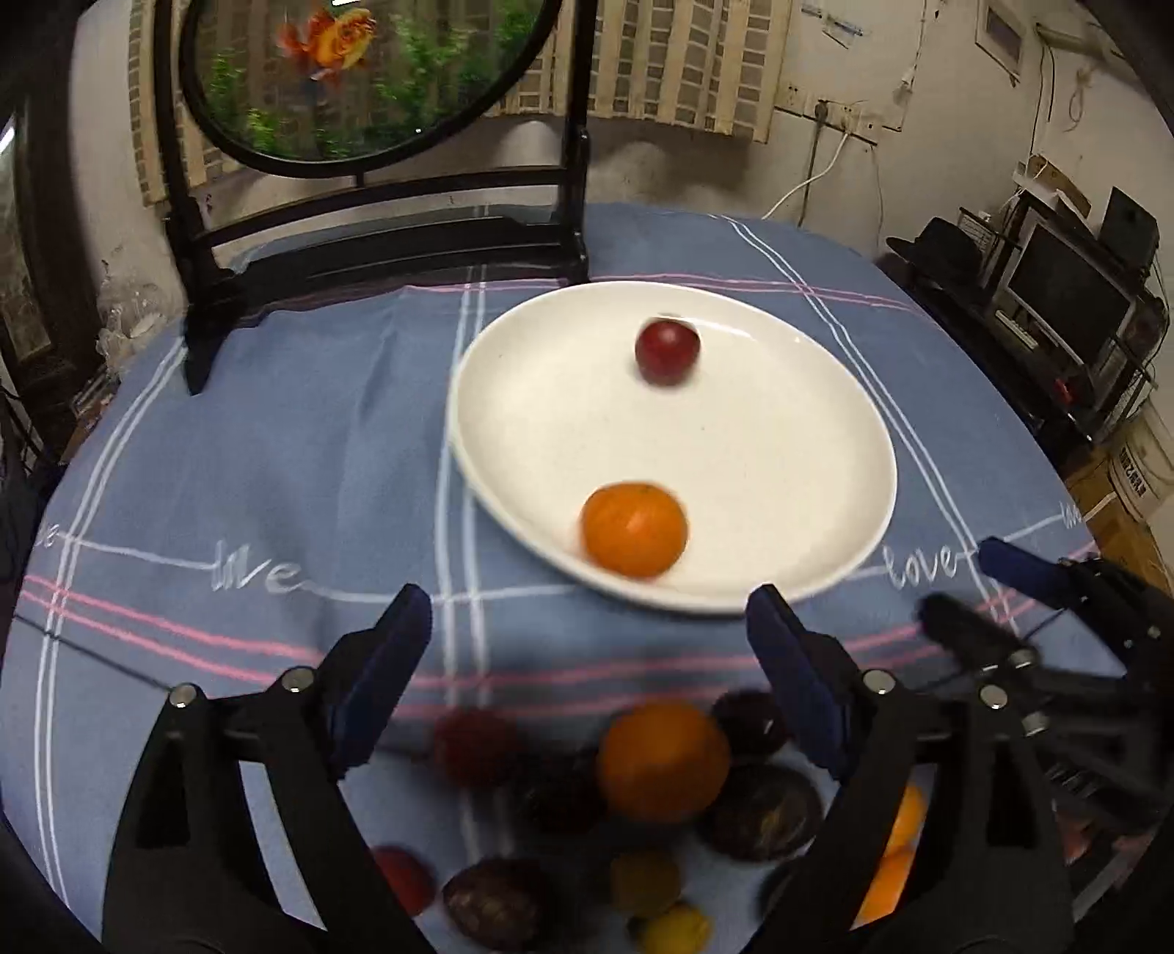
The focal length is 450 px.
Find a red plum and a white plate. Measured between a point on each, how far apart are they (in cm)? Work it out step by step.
Red plum: pixel (665, 351), depth: about 25.8 cm
White plate: pixel (845, 412), depth: about 25.8 cm
Difference in the image plane: about 12.6 cm
Depth difference = 25.8 - 25.8 = 0.0 cm
Straight-line distance = sqrt(difference in the image plane^2 + depth difference^2) = sqrt(12.6^2 + 0.0^2) = 12.6 cm
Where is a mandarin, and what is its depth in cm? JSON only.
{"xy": [634, 530], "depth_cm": 16.9}
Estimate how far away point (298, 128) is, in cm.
21.2
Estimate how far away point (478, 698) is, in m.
0.159
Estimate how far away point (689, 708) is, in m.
0.135
